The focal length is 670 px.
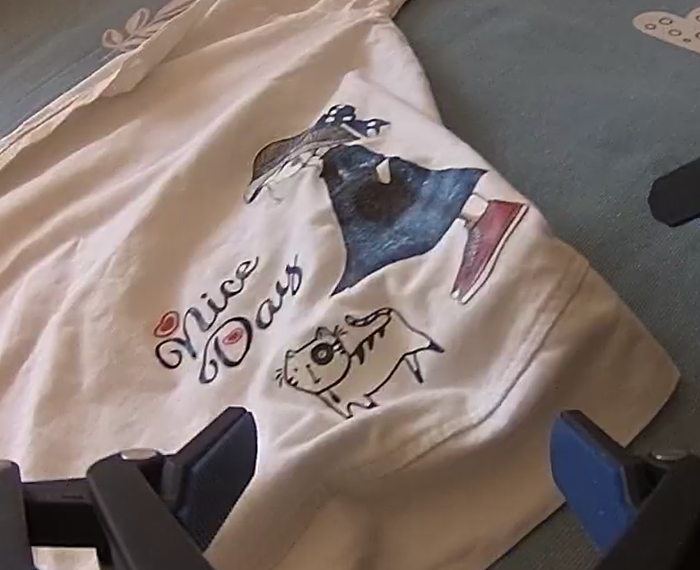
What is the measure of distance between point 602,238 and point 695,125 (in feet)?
0.321

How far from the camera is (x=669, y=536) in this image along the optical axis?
0.239ft

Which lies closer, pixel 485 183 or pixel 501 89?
pixel 485 183

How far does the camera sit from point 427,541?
20.0cm

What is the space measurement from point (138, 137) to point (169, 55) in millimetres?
81

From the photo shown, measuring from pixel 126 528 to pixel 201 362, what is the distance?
194 millimetres

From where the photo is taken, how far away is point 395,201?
0.272 m

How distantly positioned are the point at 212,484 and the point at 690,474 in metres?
0.083

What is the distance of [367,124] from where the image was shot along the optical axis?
0.315 meters

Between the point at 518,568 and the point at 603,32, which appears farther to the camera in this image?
the point at 603,32

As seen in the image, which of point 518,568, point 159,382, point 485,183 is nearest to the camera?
point 518,568

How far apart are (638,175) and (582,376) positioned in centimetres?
12.9

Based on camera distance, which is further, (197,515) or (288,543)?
(288,543)

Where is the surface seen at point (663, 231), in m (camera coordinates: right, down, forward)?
(0.135, -0.023, 0.265)

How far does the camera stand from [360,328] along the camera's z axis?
0.783ft

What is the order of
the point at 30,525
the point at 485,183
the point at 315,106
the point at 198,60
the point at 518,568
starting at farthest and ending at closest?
the point at 198,60 → the point at 315,106 → the point at 485,183 → the point at 518,568 → the point at 30,525

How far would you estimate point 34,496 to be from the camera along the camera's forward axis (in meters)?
0.092

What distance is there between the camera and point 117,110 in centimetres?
42.2

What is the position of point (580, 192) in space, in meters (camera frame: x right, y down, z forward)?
(0.105, -0.042, 0.290)

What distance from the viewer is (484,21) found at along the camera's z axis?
404 millimetres

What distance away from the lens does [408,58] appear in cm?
37.0

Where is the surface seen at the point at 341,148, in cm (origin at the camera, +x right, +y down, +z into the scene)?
(-0.5, -6.4, 30.8)

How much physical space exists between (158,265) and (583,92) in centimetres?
24.2
